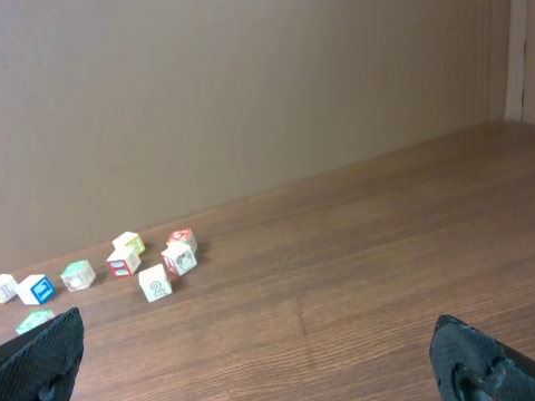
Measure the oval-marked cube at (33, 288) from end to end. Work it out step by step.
True span ≈ 4.1 cm
Edges: (27, 279), (44, 302)
Span in the image = √((44 − 27)² + (302 − 279)²) = 29 px
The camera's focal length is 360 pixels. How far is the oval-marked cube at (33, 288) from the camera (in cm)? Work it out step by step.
Distance = focal length × true span ÷ span in the image = 360 × 4.1 ÷ 29 = 50.9 cm
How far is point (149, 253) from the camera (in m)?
0.548
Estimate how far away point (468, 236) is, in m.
0.390
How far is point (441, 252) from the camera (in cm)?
38.0
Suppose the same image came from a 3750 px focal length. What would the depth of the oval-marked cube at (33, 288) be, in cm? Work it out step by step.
Distance = focal length × true span ÷ span in the image = 3750 × 4.1 ÷ 29 = 530.2 cm
